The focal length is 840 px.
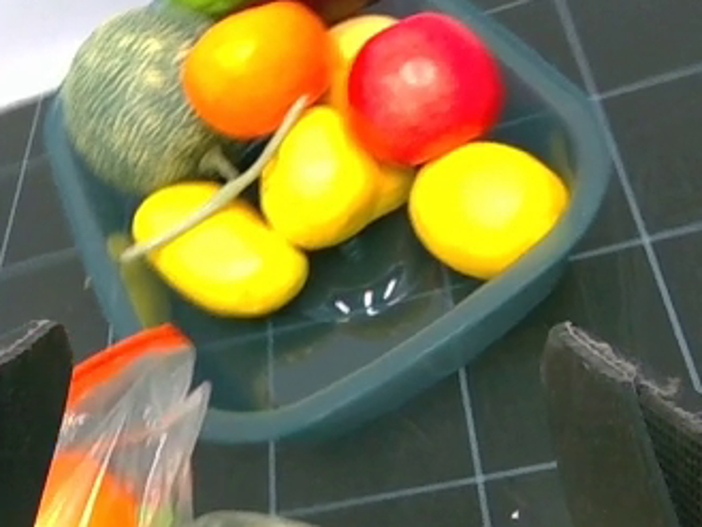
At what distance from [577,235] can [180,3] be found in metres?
0.30

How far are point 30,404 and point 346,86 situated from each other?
1.116 feet

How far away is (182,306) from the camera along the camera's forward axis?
0.48 m

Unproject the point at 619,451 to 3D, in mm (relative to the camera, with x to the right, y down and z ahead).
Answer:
(37, 26, 117)

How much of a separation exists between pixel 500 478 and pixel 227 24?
0.871 ft

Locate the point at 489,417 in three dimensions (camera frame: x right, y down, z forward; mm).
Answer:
(66, 74, 406)

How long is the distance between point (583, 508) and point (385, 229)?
0.37 meters

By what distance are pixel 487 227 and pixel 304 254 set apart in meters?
0.11

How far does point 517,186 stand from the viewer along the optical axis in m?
0.40

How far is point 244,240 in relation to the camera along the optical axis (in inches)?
18.02

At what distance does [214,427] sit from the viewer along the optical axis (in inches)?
14.20

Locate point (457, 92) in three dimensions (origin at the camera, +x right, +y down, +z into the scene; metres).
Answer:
(0.051, -0.083, 0.405)

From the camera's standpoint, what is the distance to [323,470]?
1.375ft

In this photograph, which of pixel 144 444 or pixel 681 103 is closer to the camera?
pixel 144 444

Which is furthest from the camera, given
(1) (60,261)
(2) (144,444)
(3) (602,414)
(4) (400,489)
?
(1) (60,261)

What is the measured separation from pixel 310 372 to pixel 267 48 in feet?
0.57

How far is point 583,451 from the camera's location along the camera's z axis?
132 millimetres

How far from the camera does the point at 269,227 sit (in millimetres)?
465

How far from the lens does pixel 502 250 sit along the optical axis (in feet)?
1.32

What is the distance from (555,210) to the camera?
398mm

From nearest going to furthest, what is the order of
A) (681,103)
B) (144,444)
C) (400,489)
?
(144,444)
(400,489)
(681,103)

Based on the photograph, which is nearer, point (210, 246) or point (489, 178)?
point (489, 178)

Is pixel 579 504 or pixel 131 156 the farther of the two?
pixel 131 156
